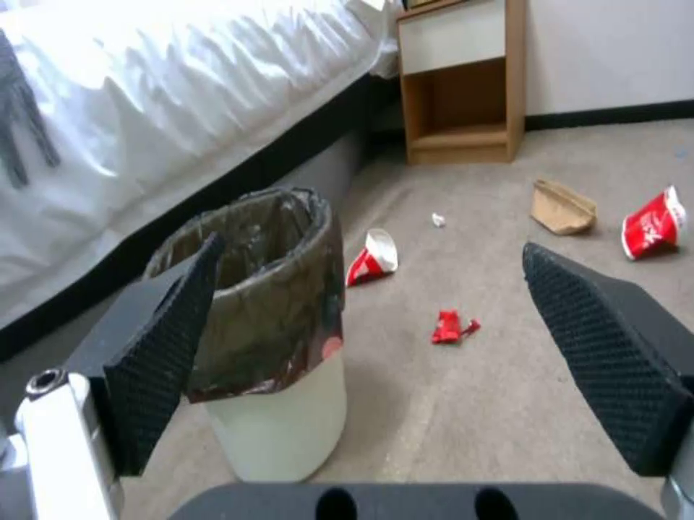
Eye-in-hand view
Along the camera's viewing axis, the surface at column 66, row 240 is 53 cm out.
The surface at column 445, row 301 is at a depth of 72 cm.
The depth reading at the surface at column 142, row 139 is 60 cm.
